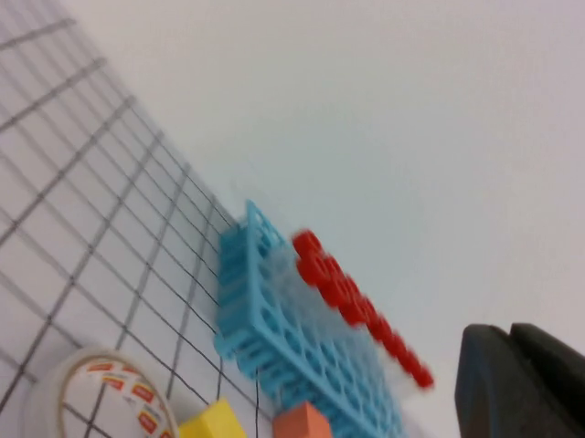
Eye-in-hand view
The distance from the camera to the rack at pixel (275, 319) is eighteen inches.
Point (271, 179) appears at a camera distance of twenty-five inches.
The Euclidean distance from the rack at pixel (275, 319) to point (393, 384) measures eight inches.
